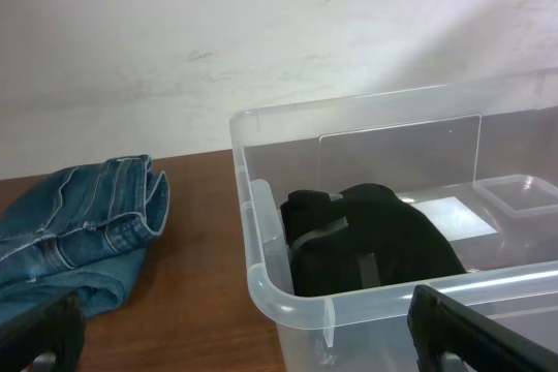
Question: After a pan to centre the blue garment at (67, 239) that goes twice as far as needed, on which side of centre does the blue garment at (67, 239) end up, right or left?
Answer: right

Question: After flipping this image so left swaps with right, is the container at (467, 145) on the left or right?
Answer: left

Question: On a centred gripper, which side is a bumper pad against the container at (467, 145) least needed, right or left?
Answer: left

